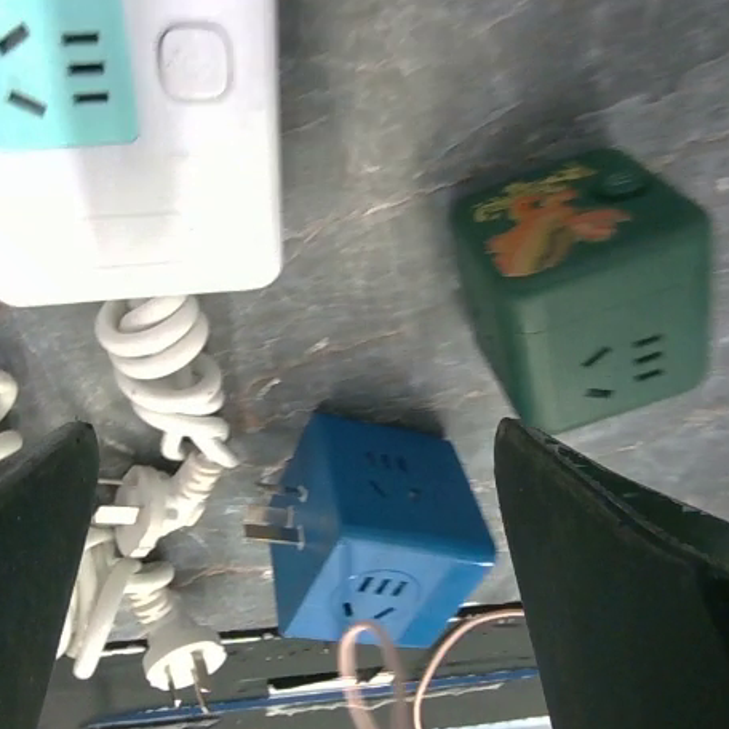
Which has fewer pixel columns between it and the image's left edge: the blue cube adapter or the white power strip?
The white power strip
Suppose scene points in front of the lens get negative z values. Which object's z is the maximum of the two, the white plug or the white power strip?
The white power strip
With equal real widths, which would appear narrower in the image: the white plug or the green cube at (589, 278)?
The white plug
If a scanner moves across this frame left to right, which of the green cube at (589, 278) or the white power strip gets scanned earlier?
The white power strip
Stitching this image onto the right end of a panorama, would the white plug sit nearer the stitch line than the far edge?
Yes
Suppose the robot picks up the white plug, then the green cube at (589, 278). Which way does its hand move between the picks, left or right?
Right
